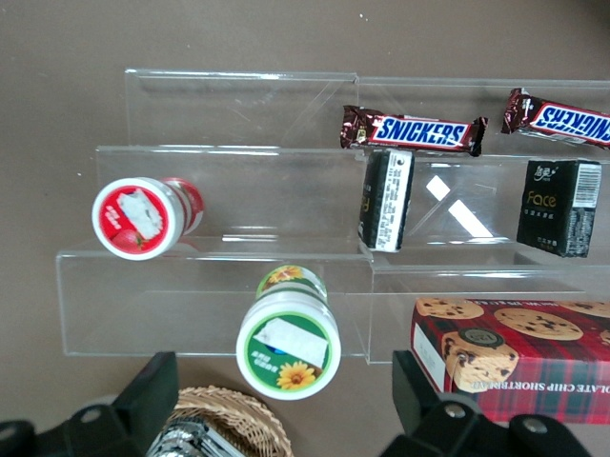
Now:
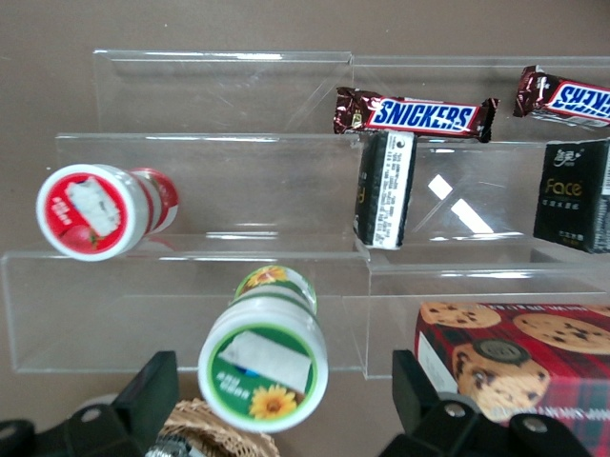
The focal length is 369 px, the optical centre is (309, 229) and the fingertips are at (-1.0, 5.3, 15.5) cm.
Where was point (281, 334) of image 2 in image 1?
[304, 320]
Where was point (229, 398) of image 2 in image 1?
[261, 372]
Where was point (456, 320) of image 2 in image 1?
[445, 312]
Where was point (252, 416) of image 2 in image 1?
[279, 387]
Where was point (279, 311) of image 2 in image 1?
[302, 302]
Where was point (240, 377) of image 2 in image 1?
[270, 355]
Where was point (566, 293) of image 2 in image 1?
[542, 291]
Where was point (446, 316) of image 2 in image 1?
[437, 309]
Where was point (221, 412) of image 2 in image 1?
[254, 384]
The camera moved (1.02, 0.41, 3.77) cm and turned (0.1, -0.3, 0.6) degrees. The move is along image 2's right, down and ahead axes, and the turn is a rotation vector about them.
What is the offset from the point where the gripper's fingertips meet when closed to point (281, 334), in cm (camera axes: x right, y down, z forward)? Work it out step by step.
Match in image 1: (304, 320)
Lens distortion: small
With the camera's turn undone = (304, 320) rotated by (-0.1, 0.3, -0.6) degrees = (307, 321)
Shift in x = 307 - 281 = 26 px
Pixels from centre = 307 - 309 = -2 px
Depth = (focal length * move right - pixels from centre * move ahead) / shift = (369 * 1.02 - (-2) * 3.77) / 26 = (376.38 - (-7.54)) / 26 = 383.92 / 26 = 14.8 cm
Right of the camera = (x - centre x) * depth / focal length = (281 - 309) * 14.8 / 369 = -1.1 cm
Down from the camera = (y - centre y) * depth / focal length = (334 - 229) * 14.8 / 369 = 4.2 cm
From the fingertips = (right, down, depth) - fingertips = (-1.1, 4.2, 14.8) - (-1.0, 5.3, 15.5) = (-0.1, -1.1, -0.7) cm
Between the fingers? maybe
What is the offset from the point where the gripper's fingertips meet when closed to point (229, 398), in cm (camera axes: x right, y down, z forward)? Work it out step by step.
Match in image 1: (261, 372)
Lens distortion: small
With the camera's turn undone = (261, 372) rotated by (-0.1, 0.3, -0.6) degrees = (264, 373)
Shift in x = 264 - 229 = 35 px
Pixels from centre = 264 - 309 = -45 px
Depth = (focal length * move right - pixels from centre * move ahead) / shift = (369 * 1.02 - (-45) * 3.77) / 35 = (376.38 - (-169.65)) / 35 = 546.03 / 35 = 15.6 cm
Right of the camera = (x - centre x) * depth / focal length = (229 - 309) * 15.6 / 369 = -3.4 cm
Down from the camera = (y - centre y) * depth / focal length = (398 - 229) * 15.6 / 369 = 7.1 cm
From the fingertips = (right, down, depth) - fingertips = (-3.4, 7.1, 15.6) - (-1.0, 5.3, 15.5) = (-2.4, 1.8, 0.1) cm
Between the fingers? no
